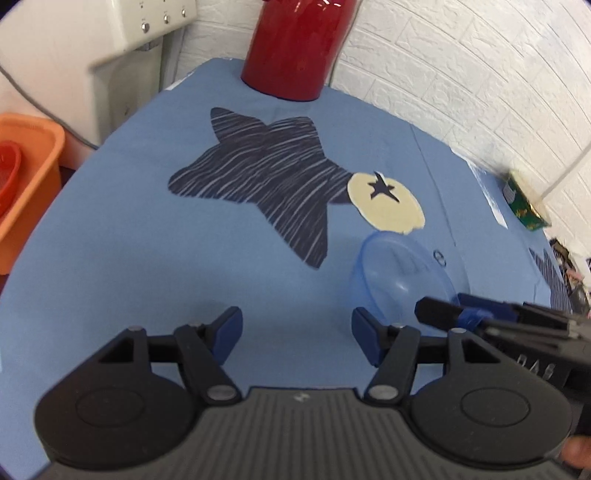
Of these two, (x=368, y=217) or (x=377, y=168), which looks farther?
(x=377, y=168)

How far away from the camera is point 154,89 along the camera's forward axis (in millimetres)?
438

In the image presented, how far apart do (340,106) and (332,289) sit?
0.335 metres

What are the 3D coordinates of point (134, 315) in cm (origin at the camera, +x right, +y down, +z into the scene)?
(-11.1, 4.5, 15.0)

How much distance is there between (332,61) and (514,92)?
394mm

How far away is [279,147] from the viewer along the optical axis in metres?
0.293

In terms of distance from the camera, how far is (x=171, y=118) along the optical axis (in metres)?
0.263

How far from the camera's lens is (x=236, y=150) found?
267mm

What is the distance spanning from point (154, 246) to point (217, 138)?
0.474 feet

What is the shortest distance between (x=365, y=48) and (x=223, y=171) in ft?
1.209

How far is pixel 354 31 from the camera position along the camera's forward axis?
36.8 centimetres

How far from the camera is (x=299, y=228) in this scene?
23.8cm

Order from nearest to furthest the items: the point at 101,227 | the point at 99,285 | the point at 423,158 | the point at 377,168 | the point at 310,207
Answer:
the point at 99,285 < the point at 101,227 < the point at 310,207 < the point at 377,168 < the point at 423,158

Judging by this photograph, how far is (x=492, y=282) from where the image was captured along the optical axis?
303 millimetres

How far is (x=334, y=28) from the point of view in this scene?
0.305 metres

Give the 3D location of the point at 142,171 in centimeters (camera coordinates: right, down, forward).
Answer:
(-14.7, -6.7, 21.2)

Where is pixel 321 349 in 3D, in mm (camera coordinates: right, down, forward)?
(11, 73, 184)

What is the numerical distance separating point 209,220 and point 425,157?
376 millimetres

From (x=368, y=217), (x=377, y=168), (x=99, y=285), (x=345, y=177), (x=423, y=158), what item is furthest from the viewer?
(x=423, y=158)

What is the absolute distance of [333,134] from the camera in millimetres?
351

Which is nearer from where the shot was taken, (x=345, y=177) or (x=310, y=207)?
(x=310, y=207)

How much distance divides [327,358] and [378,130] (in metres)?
0.369
